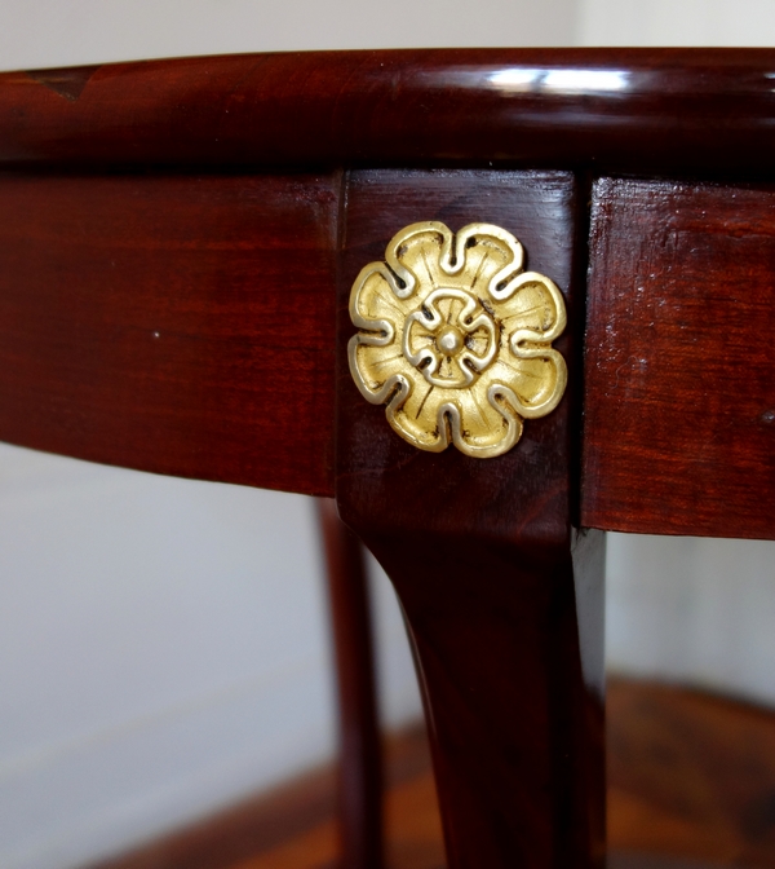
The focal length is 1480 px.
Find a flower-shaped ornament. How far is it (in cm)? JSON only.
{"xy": [457, 338], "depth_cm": 27.3}
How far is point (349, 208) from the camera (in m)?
0.279
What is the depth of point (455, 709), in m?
0.318
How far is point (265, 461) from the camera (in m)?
0.306
